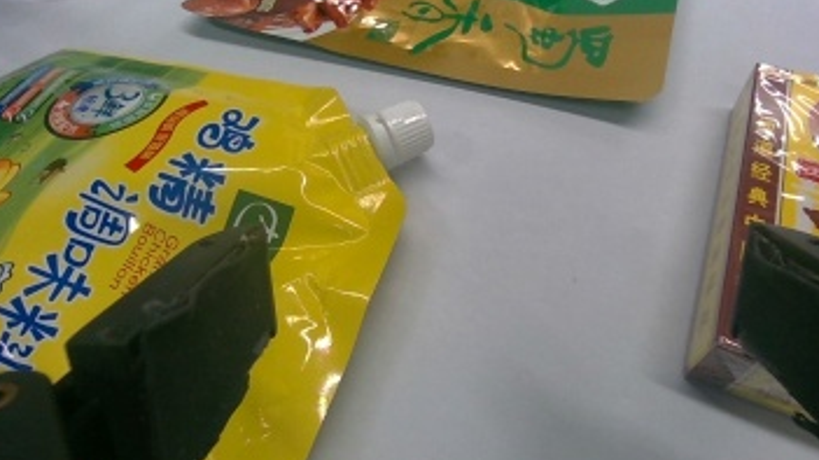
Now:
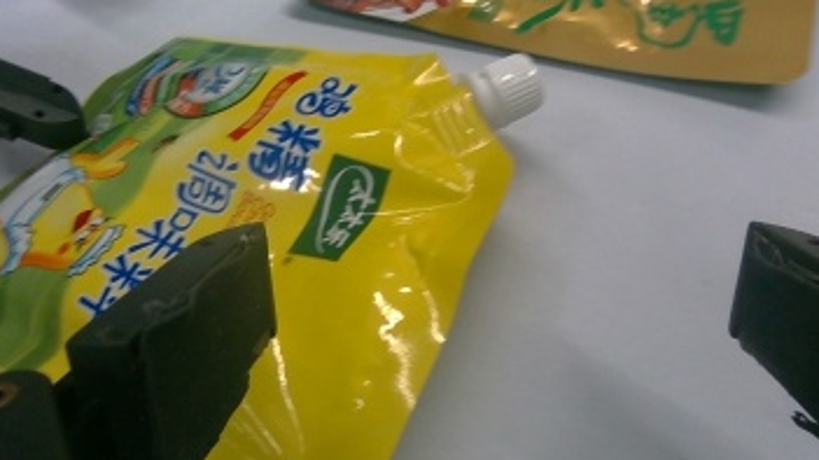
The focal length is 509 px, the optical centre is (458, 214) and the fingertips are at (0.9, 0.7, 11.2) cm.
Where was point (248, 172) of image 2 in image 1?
[149, 205]
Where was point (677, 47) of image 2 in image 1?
[556, 68]
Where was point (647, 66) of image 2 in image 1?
[529, 85]
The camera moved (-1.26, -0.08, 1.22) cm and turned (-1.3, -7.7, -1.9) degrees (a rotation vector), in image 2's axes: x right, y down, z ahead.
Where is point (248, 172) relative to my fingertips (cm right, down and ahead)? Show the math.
Same point in image 1: (149, 205)
Lens distortion: too large to triangulate
Depth: about 15.7 cm
Right of the camera = (x - centre x) * depth / focal length = (248 - 458) * 15.7 / 509 = -6.5 cm
Down from the camera = (y - centre y) * depth / focal length = (172 - 214) * 15.7 / 509 = -1.3 cm
From the fingertips = (right, down, depth) - fingertips = (-6.5, -1.3, 15.7) - (0.9, 0.7, 11.2) = (-7.4, -2.0, 4.5) cm
If I closed now, would that point be between the fingertips? no
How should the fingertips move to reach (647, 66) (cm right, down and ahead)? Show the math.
Same point in image 1: (529, 85)
Lens distortion: small
Without the rotation = (529, 85) rotated by (1.3, 7.7, 1.9) degrees = (606, 72)
Parallax in x = 606 - 647 = -41 px
Pixels from centre = 606 - 458 = 148 px
Depth = (focal length * move right - pixels from centre * move ahead) / parallax = (509 * (-1.26) - 148 * 1.22) / (-41) = (-641.34 - 180.56) / (-41) = -821.9 / (-41) = 20.0 cm
Right of the camera = (x - centre x) * depth / focal length = (647 - 458) * 20.0 / 509 = 7.4 cm
Down from the camera = (y - centre y) * depth / focal length = (66 - 214) * 20.0 / 509 = -5.8 cm
From the fingertips = (right, down, depth) - fingertips = (7.4, -5.8, 20.0) - (0.9, 0.7, 11.2) = (6.5, -6.5, 8.8) cm
If I closed now, would that point be between the fingertips? no
